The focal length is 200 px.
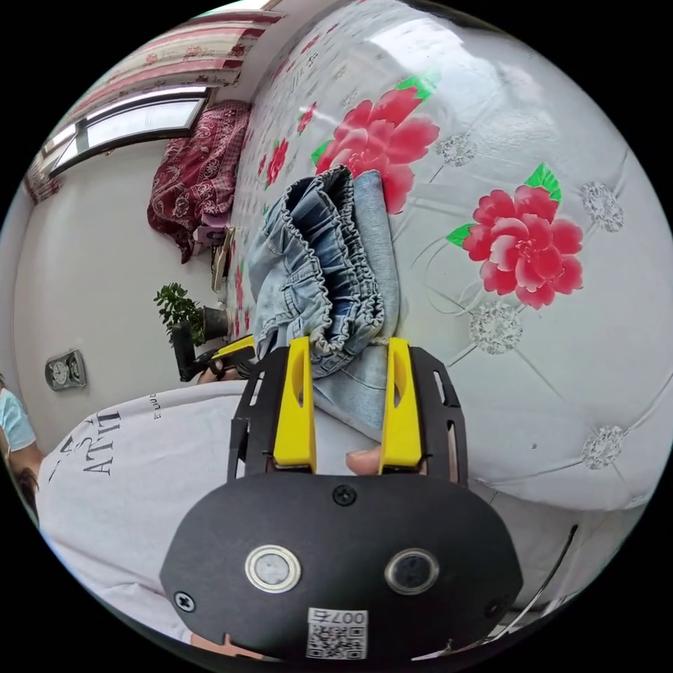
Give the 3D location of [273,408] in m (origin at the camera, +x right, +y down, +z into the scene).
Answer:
(-0.027, 0.027, 0.076)

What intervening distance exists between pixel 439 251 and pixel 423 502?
0.144m

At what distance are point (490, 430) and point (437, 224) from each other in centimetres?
15.0

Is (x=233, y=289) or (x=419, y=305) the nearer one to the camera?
(x=419, y=305)

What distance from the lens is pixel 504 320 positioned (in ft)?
0.303

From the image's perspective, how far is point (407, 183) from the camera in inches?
4.94

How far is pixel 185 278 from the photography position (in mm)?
1182

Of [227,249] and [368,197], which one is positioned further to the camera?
[227,249]

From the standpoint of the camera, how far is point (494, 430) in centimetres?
10.0

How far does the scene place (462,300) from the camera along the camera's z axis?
0.371 feet

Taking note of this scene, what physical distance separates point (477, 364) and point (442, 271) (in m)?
0.068

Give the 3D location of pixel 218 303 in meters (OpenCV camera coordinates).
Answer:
(-0.924, -0.309, 1.342)

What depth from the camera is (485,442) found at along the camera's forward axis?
0.345 feet

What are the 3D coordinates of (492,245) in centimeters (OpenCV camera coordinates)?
(9.5, -6.0, 9.0)

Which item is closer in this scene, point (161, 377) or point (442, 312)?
point (442, 312)

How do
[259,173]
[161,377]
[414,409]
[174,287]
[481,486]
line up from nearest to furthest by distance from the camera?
[414,409] < [481,486] < [259,173] < [174,287] < [161,377]

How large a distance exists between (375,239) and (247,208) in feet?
2.337

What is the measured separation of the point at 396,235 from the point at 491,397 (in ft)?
0.470

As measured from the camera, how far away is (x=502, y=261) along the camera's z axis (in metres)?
0.087

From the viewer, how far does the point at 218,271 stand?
1.009 meters

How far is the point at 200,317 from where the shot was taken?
973 mm

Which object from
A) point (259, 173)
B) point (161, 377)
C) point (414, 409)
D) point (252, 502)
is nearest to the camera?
point (252, 502)

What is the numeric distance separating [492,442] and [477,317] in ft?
0.287
